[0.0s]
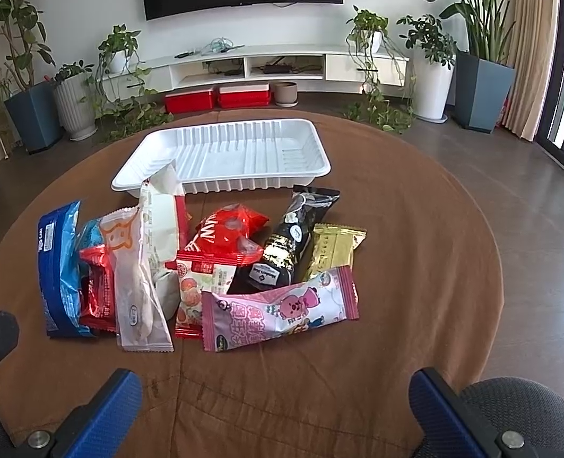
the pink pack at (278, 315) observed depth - 21.4 cm.
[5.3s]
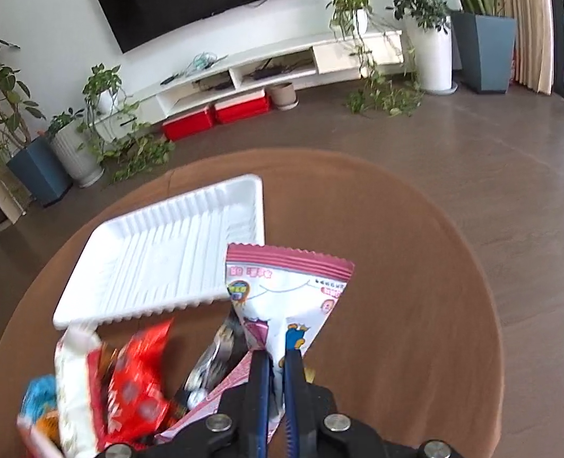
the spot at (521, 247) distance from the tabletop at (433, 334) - 86.5 cm.
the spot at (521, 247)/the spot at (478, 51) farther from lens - The spot at (478, 51).
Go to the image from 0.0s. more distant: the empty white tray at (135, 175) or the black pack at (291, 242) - The empty white tray.
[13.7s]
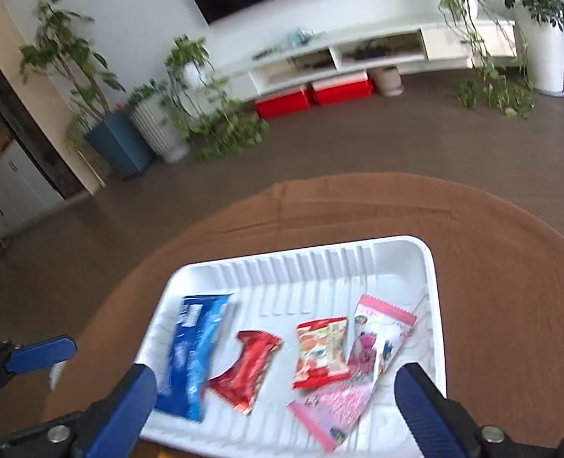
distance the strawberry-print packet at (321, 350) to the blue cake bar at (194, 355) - 11.6 cm.
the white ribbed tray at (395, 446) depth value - 15.8 cm.
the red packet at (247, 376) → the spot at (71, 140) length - 295.1 cm.
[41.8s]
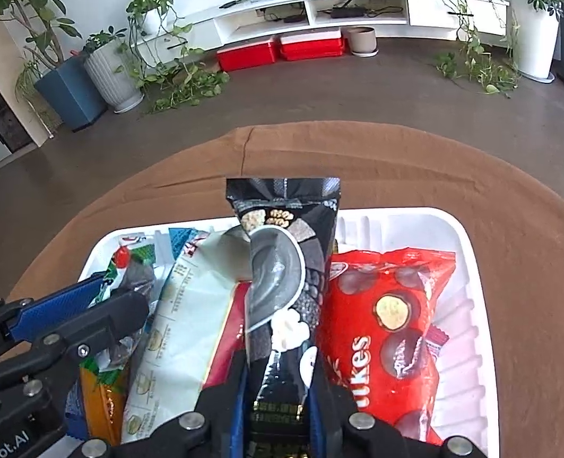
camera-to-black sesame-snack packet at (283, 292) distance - 10.6 cm.
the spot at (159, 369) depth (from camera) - 13.3 cm.
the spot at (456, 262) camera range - 16.4 cm.
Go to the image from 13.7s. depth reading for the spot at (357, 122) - 160.4 cm.
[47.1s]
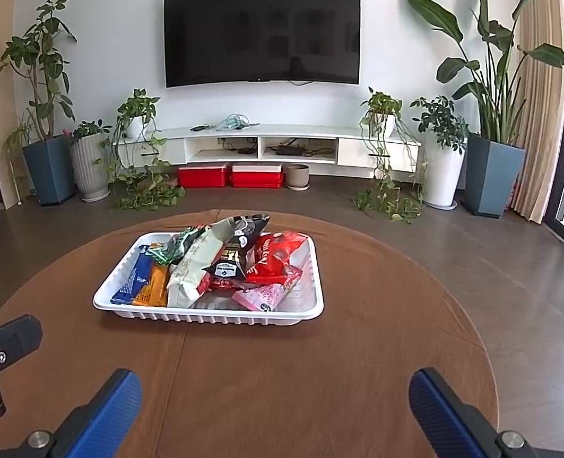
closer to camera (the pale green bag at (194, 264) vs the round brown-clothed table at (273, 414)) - The round brown-clothed table.
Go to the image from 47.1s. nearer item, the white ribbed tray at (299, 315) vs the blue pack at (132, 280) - The white ribbed tray.
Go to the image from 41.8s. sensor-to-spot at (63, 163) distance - 175.5 cm.
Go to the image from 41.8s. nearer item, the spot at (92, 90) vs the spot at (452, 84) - The spot at (452, 84).
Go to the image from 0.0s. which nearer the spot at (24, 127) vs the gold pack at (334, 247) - The gold pack at (334, 247).
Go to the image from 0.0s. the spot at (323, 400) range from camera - 18.1 cm.
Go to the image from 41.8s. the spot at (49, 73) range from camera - 160.5 cm.
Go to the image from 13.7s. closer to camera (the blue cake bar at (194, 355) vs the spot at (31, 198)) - The blue cake bar at (194, 355).
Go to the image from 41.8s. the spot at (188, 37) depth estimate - 154.5 cm.
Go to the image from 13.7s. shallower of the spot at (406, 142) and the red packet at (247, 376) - The red packet at (247, 376).
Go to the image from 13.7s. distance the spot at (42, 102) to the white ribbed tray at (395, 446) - 325.7 cm.
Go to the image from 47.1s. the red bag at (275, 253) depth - 37.2 cm.
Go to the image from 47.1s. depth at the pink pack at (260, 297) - 36.5 cm.
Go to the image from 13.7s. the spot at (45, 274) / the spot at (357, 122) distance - 237.2 cm.
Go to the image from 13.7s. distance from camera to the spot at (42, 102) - 216.2 cm.
